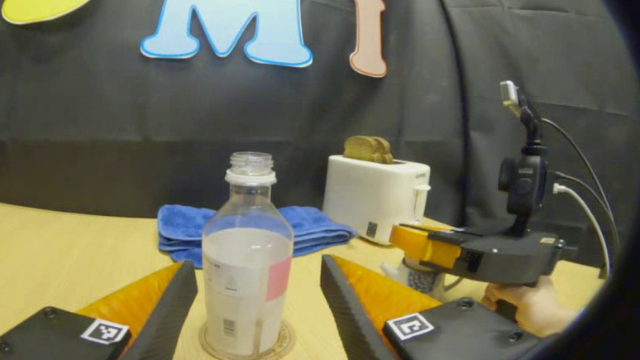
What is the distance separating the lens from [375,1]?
58.5 cm

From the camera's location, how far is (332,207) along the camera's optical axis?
527 millimetres

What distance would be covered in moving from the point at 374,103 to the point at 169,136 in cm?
46.9

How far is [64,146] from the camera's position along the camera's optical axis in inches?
12.63

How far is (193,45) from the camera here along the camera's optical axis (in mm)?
400

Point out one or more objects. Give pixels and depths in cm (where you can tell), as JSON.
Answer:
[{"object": "water bottle", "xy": [246, 275]}, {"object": "coaster", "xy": [282, 347], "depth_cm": 20.3}, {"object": "teapot", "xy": [406, 276]}]

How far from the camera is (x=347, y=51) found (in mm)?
555

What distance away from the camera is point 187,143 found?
437 millimetres

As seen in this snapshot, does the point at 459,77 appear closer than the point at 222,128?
No

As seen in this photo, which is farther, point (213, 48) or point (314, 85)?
point (314, 85)

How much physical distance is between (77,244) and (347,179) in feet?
1.587

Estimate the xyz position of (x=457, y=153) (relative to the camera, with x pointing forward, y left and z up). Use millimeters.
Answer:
(787, -462, 79)

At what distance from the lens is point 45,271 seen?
17.6 cm

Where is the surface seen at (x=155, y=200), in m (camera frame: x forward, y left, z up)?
(0.433, 0.307, -0.054)

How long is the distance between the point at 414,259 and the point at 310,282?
5.66 inches

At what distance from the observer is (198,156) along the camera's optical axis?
1.482 ft

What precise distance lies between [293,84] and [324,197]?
0.901 feet
